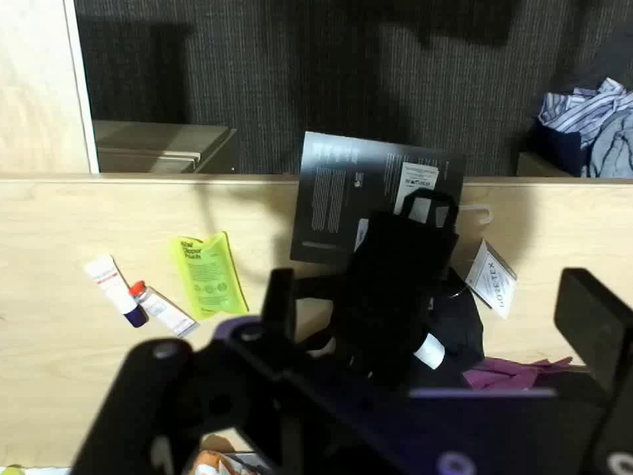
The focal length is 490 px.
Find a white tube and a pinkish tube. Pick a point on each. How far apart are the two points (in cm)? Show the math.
White tube: at (112, 284), depth ≈ 50.2 cm
Pinkish tube: at (167, 311), depth ≈ 52.2 cm
Difference across the image ≈ 5.9 cm
Depth difference = 52.2 - 50.2 = 2.0 cm
Total distance = sqrt(difference across the image^2 + depth difference^2) = sqrt(5.9^2 + 2.0^2) = 6.2 cm
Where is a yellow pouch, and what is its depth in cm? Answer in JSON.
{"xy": [210, 274], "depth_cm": 49.4}
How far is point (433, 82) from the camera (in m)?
1.19
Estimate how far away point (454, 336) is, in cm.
48.0
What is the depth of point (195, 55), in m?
1.15
